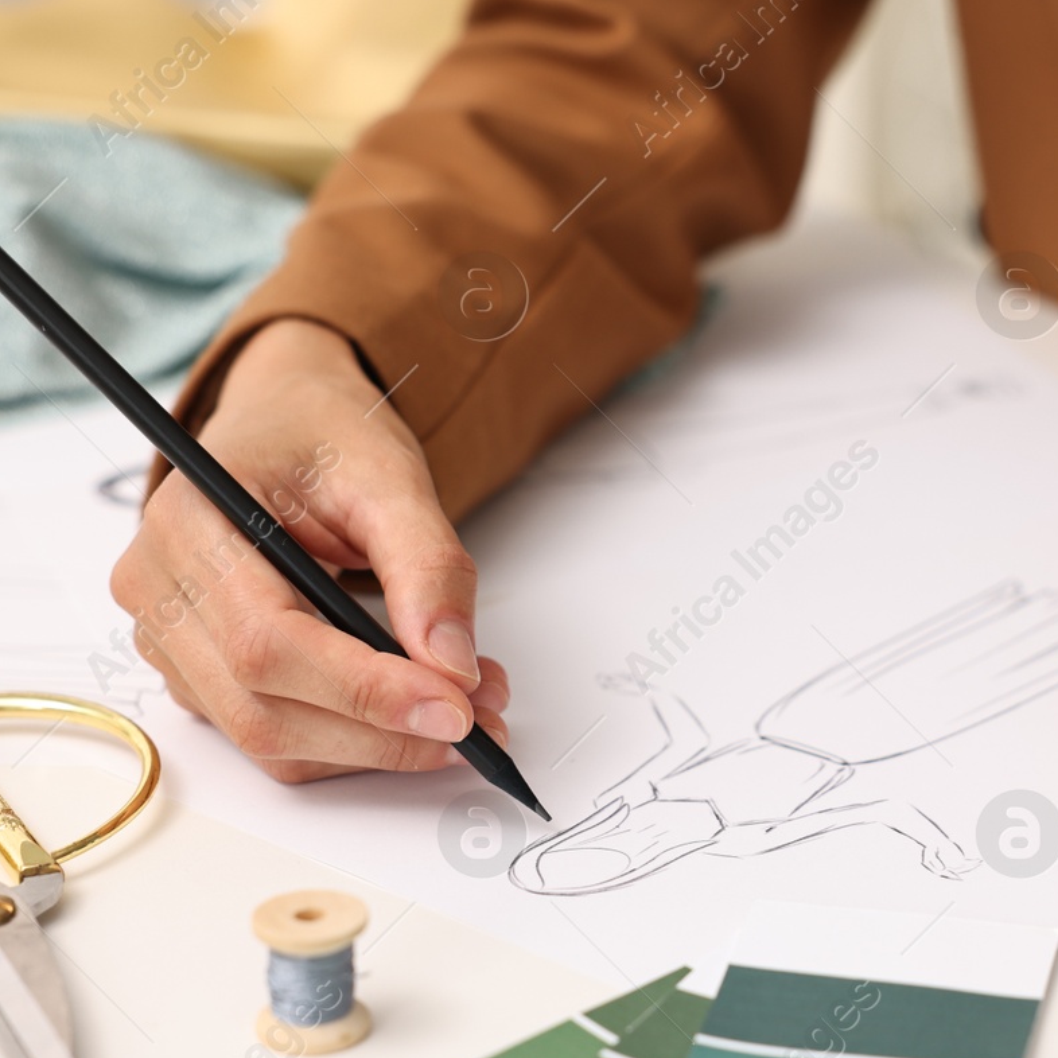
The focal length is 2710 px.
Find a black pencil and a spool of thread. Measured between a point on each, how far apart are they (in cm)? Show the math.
Black pencil: pixel (214, 486), depth ~ 53.2 cm
Spool of thread: pixel (311, 971), depth ~ 44.9 cm
Gap in the image plane ~ 8.9 cm
Depth gap = 53.2 - 44.9 = 8.3 cm
Total distance = sqrt(gap in the image plane**2 + depth gap**2) = sqrt(8.9**2 + 8.3**2) = 12.2 cm
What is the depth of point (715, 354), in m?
0.738
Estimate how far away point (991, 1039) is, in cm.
45.7
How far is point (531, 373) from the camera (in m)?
0.657
